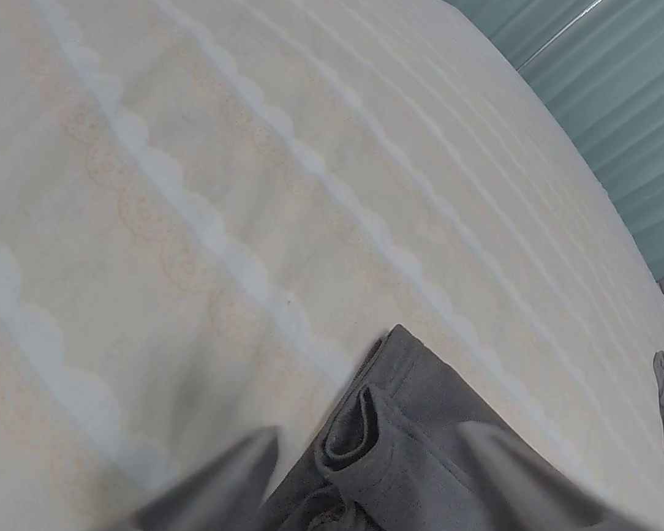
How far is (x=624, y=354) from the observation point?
1.118 ft

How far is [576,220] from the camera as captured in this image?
443 millimetres

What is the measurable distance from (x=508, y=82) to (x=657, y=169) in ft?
3.586

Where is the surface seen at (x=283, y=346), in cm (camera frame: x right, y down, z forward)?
(-2.0, 3.3, 12.7)

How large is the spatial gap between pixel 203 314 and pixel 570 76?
1680 mm

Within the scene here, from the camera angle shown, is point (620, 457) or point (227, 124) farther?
point (620, 457)

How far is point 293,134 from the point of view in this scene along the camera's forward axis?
181 mm

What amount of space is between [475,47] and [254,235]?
843 millimetres

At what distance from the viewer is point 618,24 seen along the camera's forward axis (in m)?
0.806

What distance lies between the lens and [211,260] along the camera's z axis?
0.418ft

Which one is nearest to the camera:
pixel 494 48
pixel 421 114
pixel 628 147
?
pixel 421 114

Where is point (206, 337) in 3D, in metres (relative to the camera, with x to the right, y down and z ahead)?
(-0.047, 0.026, 0.114)

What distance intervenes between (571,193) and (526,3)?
1194mm

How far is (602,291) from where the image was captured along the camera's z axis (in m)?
0.377

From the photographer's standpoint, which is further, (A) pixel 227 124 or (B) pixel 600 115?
(B) pixel 600 115

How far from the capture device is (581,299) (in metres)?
0.313

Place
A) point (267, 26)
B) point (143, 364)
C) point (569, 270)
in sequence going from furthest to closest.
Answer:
point (569, 270) > point (267, 26) > point (143, 364)

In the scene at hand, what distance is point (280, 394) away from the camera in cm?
11.8

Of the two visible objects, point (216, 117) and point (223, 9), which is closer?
point (216, 117)

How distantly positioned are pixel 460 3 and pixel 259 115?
163.8cm

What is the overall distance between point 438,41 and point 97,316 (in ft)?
2.046

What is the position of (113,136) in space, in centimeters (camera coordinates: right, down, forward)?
(-10.0, -5.8, 12.5)

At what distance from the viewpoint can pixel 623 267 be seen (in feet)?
1.841
